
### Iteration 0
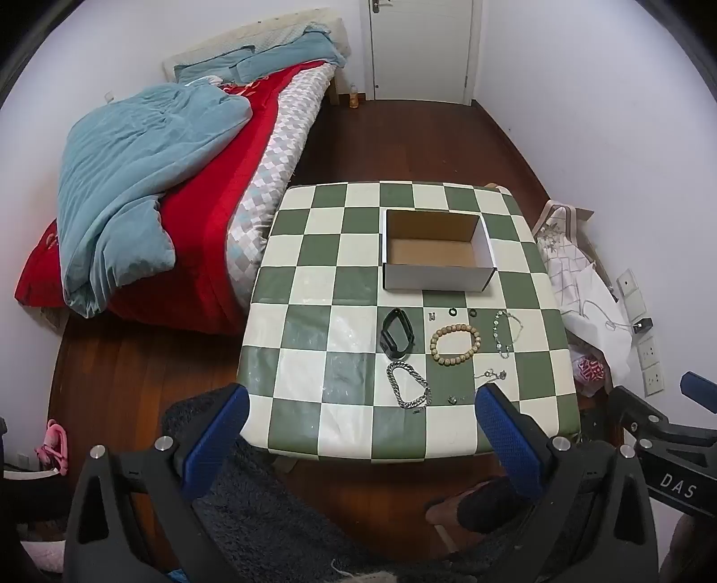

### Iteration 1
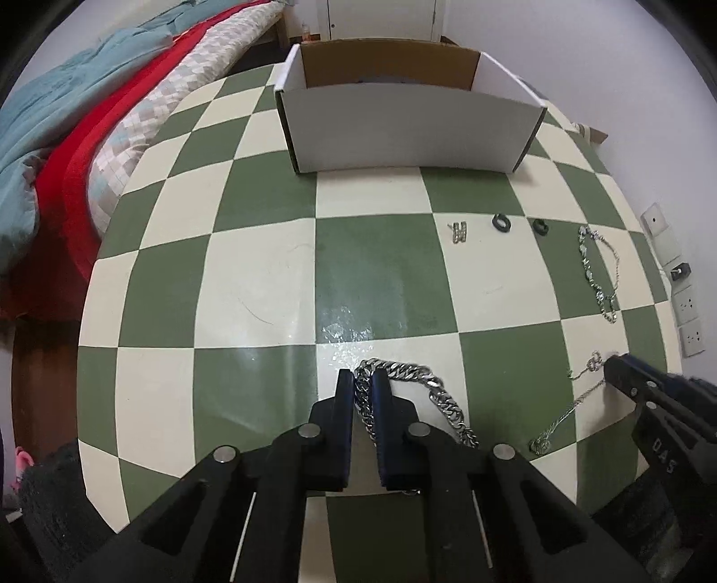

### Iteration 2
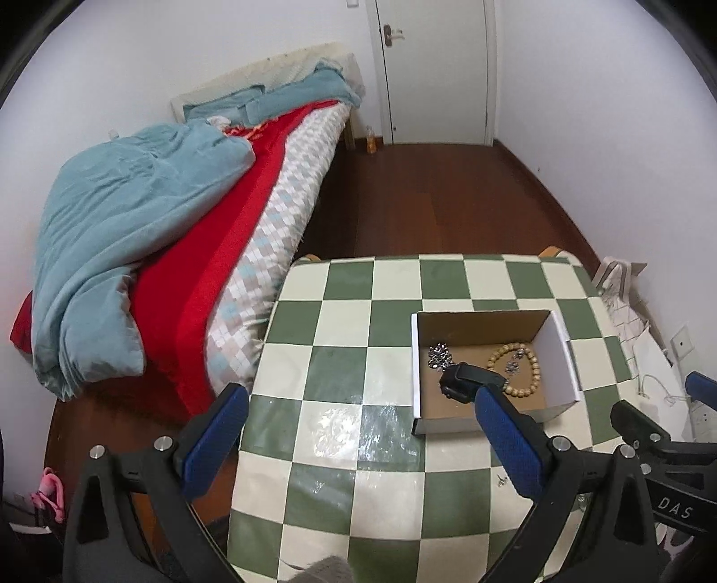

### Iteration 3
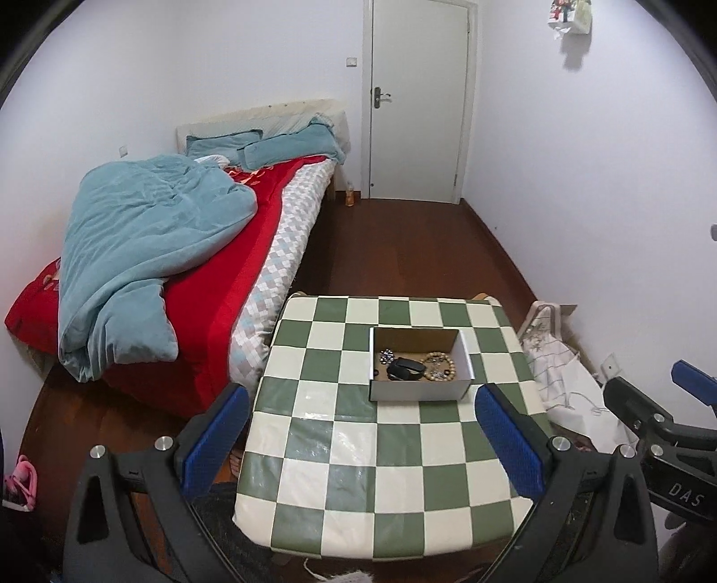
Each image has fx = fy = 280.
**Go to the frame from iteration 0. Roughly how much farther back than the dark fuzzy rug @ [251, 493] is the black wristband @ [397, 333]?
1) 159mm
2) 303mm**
1

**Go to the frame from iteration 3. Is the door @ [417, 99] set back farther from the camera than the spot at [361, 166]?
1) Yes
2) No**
2

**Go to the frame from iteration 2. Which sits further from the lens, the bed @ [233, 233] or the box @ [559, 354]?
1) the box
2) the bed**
2

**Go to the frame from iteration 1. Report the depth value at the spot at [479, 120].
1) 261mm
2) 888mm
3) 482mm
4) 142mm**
4

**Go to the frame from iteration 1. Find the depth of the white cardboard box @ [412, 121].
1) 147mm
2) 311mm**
1

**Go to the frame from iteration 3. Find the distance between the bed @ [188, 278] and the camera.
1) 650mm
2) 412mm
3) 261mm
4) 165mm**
1

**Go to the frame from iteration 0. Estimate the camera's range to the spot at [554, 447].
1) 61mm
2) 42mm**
1

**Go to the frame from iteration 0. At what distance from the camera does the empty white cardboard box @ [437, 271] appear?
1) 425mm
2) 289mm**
1

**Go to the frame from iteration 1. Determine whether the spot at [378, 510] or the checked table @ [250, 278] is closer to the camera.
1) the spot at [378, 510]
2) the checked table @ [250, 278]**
1

